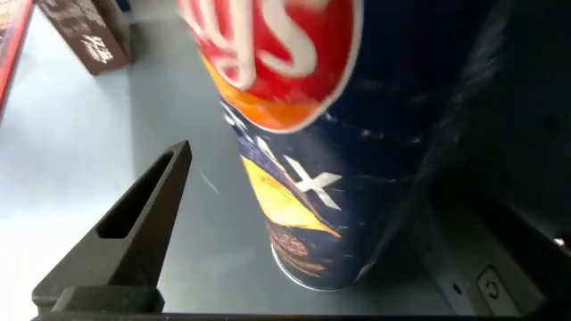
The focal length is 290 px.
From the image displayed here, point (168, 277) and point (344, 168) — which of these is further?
point (168, 277)

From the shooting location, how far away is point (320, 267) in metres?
0.132

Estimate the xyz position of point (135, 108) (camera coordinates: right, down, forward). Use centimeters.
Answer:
(-14.5, -4.8, 28.5)

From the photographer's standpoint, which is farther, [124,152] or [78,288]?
[124,152]

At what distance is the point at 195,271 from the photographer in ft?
0.633

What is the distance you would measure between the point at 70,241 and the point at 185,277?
93 mm

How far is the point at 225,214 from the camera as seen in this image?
215 millimetres

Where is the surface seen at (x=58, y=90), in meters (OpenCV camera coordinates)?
(-0.236, -0.071, 0.307)

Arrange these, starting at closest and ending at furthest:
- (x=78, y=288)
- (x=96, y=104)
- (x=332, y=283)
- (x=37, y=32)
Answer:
(x=78, y=288) < (x=332, y=283) < (x=96, y=104) < (x=37, y=32)

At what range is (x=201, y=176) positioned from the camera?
0.770 feet

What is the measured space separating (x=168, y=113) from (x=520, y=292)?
27.7cm

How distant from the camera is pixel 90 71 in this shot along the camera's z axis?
309mm

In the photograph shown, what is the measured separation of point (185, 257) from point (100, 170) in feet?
0.370

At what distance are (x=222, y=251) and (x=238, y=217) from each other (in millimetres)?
26

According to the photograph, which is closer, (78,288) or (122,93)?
(78,288)

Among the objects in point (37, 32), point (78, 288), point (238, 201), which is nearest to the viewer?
point (78, 288)

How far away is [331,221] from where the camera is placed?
93mm

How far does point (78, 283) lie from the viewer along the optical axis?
64 millimetres

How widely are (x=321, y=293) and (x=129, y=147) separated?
0.198m

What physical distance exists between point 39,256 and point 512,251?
0.268 m

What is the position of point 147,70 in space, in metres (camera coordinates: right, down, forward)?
(-0.148, -0.094, 0.316)

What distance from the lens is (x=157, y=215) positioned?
0.089 meters

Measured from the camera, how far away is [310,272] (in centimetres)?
14.3
